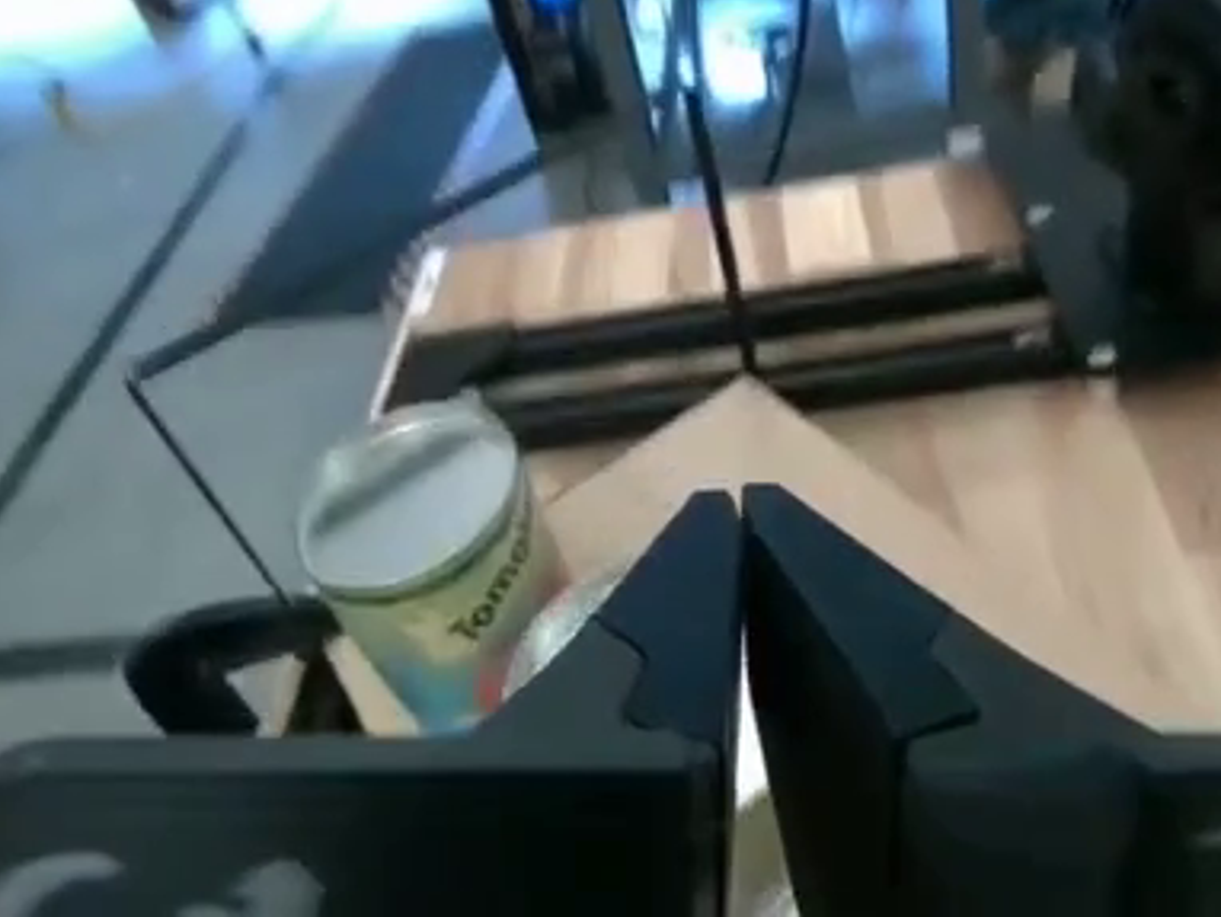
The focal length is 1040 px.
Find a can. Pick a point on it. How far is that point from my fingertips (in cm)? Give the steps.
Where the fingertips would meet: pixel (733, 534), depth ~ 11.0 cm
Can: pixel (429, 560), depth ~ 26.2 cm
Forward = object depth - fingertip depth = 26.2 - 11.0 = 15.2 cm
Right of the fingertips ~ -6.2 cm
Down from the fingertips ~ 3.4 cm
Straight-line distance = sqrt(forward**2 + right**2 + down**2) = sqrt(15.2**2 + (-6.2)**2 + 3.4**2) = 16.8 cm
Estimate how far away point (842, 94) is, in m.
2.342
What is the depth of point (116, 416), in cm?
201.0
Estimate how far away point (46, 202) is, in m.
2.854
